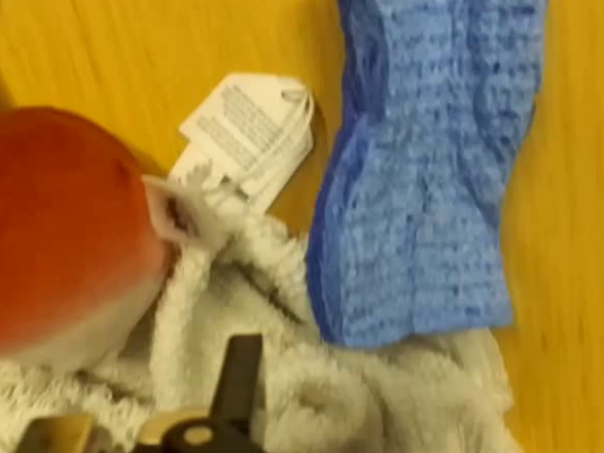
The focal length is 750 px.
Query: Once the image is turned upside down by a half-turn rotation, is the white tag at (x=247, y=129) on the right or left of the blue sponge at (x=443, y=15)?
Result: right
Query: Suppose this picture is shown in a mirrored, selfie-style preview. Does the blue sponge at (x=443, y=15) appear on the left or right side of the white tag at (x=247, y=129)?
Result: left
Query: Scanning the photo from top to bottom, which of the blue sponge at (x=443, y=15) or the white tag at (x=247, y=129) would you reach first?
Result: the blue sponge
